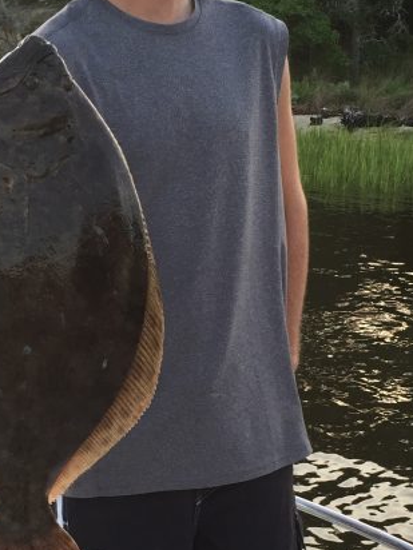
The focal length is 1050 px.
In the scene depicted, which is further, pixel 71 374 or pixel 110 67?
pixel 110 67

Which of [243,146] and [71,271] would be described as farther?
[243,146]

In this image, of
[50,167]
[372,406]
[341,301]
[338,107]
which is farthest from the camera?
[338,107]

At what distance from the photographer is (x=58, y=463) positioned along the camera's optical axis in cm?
195

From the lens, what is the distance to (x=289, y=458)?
2489mm

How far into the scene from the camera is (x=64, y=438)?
1939 millimetres

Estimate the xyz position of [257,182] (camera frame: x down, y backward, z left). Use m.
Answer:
(-0.21, -2.46, -0.12)

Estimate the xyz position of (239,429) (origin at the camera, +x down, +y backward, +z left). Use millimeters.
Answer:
(355, -2380, -77)

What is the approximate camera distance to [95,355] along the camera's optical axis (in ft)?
6.28

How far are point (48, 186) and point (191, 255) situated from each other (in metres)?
0.54

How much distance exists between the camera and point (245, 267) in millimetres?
2413

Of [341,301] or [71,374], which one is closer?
[71,374]

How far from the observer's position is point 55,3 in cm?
3911

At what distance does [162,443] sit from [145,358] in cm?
40

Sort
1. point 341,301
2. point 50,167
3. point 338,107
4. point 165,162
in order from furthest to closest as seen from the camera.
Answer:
point 338,107 > point 341,301 > point 165,162 > point 50,167

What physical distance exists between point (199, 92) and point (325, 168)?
65.3 ft

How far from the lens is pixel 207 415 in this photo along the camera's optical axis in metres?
2.34

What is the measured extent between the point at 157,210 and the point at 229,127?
0.83ft

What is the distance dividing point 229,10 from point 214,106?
0.31 meters

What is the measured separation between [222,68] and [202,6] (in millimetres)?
191

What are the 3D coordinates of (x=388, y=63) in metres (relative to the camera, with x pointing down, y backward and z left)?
(-7.69, -38.99, -6.66)

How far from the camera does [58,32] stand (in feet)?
7.63

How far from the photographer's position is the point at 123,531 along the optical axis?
7.52 feet
